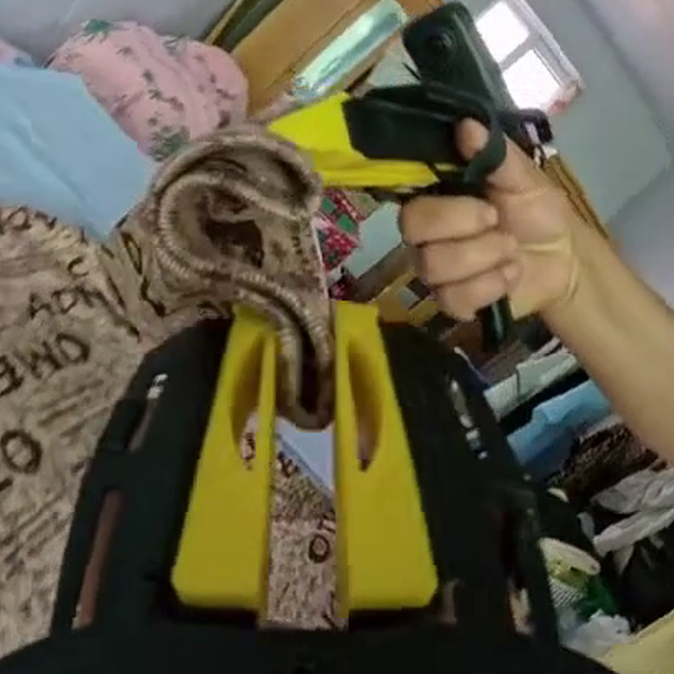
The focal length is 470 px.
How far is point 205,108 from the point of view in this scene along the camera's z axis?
6.787 feet

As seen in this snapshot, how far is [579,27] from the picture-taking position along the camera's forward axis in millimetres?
3555

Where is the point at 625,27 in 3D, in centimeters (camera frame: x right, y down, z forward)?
(266.3, -271.1, 319.2)

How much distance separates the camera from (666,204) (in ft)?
12.255

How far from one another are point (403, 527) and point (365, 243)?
177.24 inches

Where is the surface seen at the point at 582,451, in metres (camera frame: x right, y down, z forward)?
(1.306, 0.611, 2.270)

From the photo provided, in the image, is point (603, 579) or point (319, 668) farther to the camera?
point (603, 579)

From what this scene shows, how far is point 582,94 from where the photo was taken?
385.8 cm

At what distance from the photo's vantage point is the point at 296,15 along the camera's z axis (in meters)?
3.189

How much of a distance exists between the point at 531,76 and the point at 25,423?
4.834 meters

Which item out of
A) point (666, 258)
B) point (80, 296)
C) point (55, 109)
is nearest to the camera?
point (80, 296)

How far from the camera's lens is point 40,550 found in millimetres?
358

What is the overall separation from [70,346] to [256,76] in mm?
3637

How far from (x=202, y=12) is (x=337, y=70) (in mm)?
1230

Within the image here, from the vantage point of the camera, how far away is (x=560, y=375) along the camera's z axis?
265.4cm

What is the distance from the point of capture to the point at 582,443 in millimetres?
2302

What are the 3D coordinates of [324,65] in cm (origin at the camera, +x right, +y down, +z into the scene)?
(-6.9, -218.9, 339.7)

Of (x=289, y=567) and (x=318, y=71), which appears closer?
(x=289, y=567)

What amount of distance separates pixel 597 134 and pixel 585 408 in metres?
3.101

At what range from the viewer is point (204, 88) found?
2.207 metres

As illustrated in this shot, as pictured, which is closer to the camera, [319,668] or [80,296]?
[319,668]

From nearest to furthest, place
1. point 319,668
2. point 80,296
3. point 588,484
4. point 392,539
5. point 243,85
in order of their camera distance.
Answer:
point 319,668
point 392,539
point 80,296
point 588,484
point 243,85

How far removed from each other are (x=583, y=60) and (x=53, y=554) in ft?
16.851
